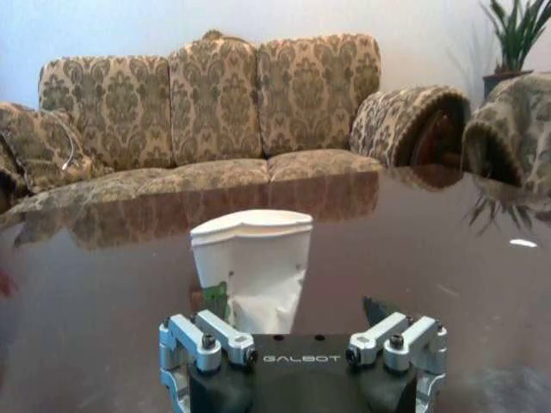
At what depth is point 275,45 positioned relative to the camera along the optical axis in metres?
1.660

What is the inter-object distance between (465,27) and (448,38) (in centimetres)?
13.1

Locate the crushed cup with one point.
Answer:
(249,258)

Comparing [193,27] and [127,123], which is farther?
[193,27]

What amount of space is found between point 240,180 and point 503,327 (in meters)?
0.964

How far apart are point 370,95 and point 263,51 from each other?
2.207 ft

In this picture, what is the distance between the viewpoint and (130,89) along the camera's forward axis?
1621 mm

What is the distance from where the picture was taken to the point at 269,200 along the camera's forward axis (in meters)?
0.613

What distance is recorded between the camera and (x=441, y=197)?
525 mm

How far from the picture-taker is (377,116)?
1.378m

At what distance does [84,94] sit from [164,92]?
17.35 inches

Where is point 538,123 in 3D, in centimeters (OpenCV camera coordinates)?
(83.0, -21.0, 88.9)

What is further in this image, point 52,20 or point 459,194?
point 52,20

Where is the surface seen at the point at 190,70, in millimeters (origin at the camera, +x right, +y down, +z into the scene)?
(-513, -622, 1642)

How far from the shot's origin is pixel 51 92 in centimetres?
158.4

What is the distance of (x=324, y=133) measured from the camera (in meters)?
1.660

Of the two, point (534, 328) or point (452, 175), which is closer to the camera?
point (534, 328)

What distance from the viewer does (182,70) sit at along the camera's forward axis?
1.645 metres
